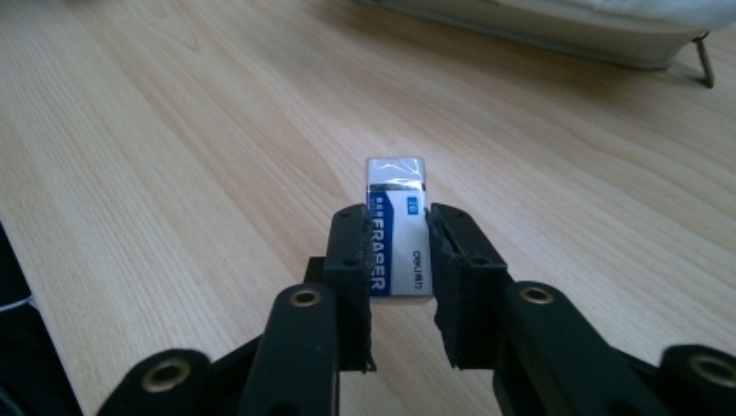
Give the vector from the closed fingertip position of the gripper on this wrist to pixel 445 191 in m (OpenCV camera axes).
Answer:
(0.026, -0.014, 0.057)

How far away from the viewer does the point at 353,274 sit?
0.073 metres

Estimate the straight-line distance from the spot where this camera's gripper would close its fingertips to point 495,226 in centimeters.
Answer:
6.5

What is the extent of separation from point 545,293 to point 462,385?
74mm

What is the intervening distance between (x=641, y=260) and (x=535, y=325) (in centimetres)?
12.1

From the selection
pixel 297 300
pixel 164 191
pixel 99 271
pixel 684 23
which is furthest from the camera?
pixel 164 191

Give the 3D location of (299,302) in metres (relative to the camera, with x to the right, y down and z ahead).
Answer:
(-0.012, 0.017, 0.069)

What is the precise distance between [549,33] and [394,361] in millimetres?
193

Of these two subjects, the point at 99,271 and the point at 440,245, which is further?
the point at 99,271

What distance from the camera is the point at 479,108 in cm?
19.5

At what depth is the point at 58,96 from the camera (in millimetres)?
211

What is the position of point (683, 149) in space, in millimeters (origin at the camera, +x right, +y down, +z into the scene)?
(150, -27, 178)

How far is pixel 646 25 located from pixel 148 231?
218 millimetres

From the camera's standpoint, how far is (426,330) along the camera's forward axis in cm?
13.7

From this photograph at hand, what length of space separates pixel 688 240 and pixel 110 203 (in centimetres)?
25.0

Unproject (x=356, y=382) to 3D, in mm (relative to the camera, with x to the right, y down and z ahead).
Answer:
(-4, 60, 129)

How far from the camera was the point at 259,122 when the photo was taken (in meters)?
0.195

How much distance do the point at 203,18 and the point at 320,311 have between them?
0.823ft

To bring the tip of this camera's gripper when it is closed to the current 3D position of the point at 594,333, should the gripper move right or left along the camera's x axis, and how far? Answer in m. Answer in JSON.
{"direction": "right", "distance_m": 0.026}

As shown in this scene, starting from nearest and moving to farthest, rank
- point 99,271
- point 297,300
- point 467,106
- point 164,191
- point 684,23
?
point 297,300 → point 684,23 → point 99,271 → point 164,191 → point 467,106

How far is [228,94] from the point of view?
0.207 meters

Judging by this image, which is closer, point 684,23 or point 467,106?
point 684,23

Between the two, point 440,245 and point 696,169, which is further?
point 696,169

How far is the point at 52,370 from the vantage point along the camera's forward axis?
0.137 m

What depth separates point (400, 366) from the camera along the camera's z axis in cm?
13.1

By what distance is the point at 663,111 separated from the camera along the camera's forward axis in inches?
7.51

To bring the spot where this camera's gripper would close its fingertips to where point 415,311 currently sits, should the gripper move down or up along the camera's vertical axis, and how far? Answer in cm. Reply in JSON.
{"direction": "down", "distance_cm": 3.2}
